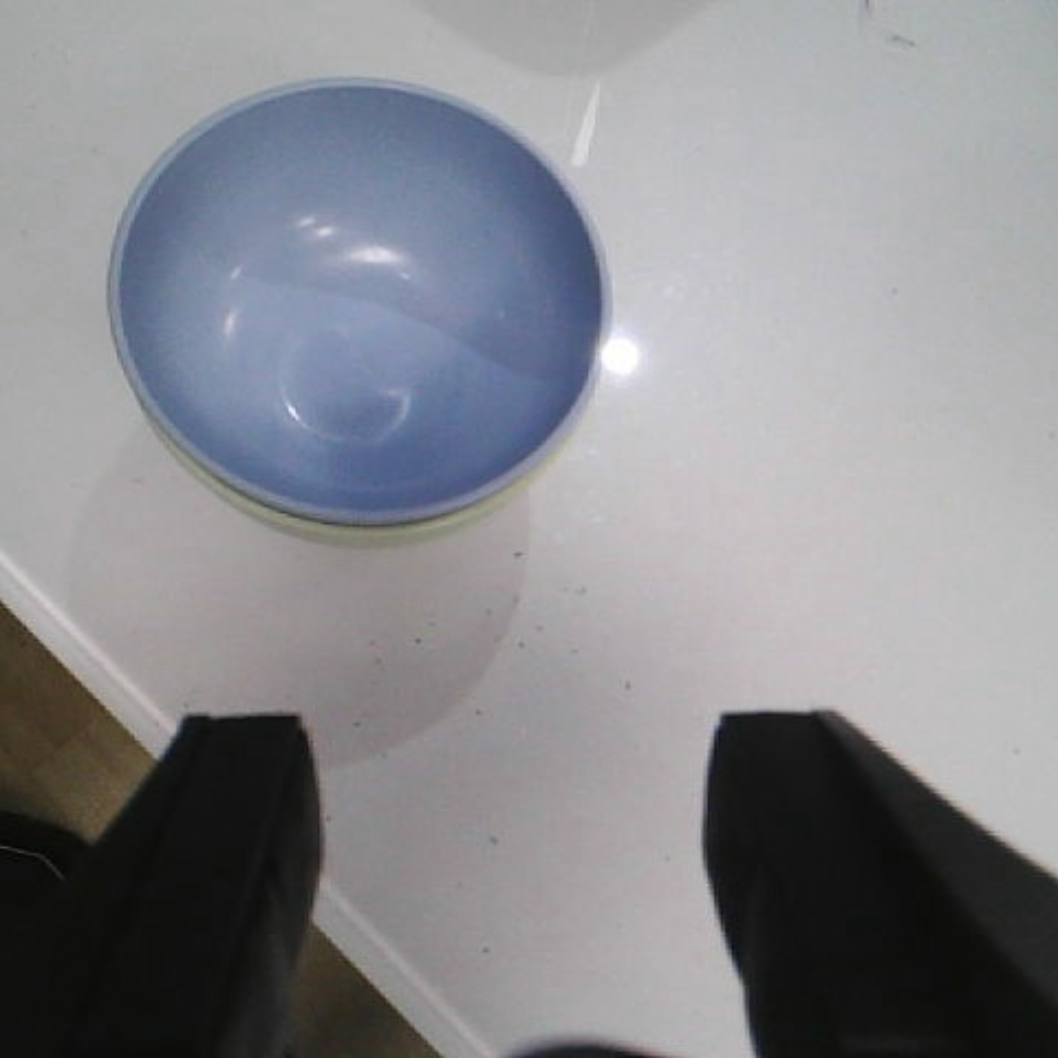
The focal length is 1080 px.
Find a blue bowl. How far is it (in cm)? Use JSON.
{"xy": [358, 303], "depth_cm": 35.5}
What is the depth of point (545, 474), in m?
0.36
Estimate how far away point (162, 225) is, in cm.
30.7
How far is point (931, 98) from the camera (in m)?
0.45
